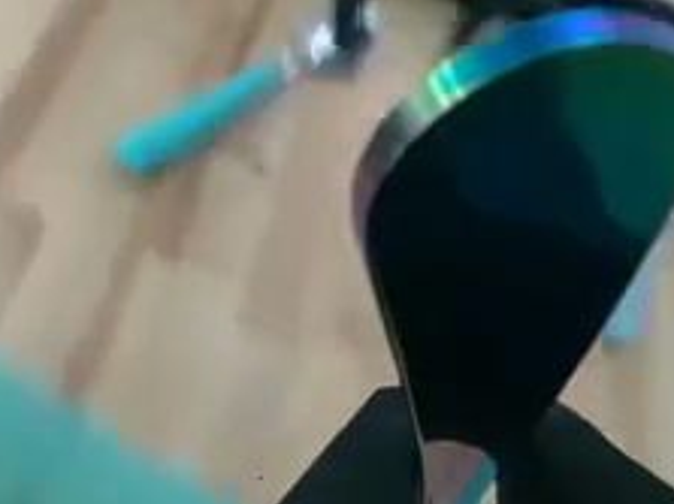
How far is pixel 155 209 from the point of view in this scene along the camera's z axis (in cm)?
44.3

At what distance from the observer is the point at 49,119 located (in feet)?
1.497

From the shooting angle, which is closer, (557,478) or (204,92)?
(557,478)

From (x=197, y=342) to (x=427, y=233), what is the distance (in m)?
0.334

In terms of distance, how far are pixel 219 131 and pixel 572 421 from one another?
0.407 meters

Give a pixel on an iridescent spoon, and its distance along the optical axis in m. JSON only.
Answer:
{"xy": [536, 188], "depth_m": 0.078}

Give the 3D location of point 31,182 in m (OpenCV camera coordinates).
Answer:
(-0.133, -0.030, 0.431)

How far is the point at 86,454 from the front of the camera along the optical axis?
36.1 cm

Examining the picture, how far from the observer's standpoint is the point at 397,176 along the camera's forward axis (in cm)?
7.7

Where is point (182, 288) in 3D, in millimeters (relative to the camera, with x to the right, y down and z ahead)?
(-66, 16, 421)

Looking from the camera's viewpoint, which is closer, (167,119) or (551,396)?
(551,396)

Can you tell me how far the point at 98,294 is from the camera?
405 millimetres

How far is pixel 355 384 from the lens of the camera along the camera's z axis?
16.44 inches

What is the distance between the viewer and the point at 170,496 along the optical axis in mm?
361

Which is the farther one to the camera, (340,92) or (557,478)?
(340,92)

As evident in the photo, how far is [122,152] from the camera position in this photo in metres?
0.445

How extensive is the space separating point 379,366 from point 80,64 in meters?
0.210
